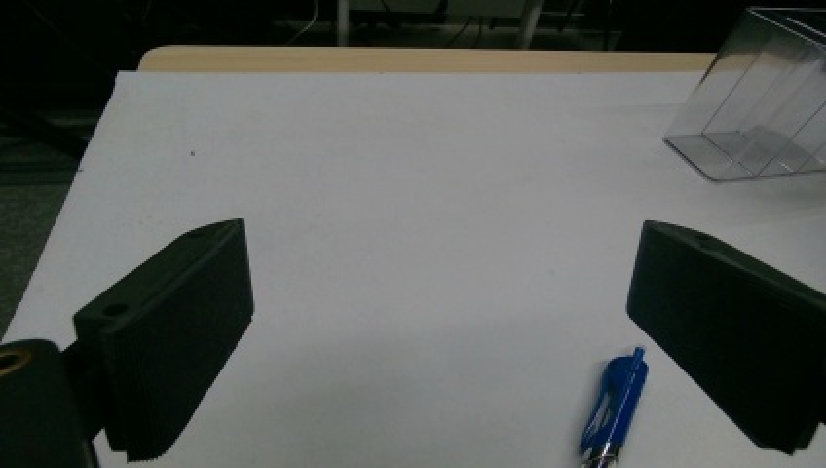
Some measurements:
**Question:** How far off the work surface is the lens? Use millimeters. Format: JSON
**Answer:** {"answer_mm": 172}

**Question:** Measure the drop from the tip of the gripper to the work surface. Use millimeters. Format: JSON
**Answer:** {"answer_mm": 92}

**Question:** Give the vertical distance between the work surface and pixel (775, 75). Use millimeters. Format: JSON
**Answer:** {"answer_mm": 75}

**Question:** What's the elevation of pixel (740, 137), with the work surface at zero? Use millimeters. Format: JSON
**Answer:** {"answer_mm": 30}

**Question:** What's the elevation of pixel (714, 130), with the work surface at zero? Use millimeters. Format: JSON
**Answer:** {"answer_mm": 25}

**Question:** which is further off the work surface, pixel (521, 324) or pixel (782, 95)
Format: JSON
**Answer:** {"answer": "pixel (782, 95)"}

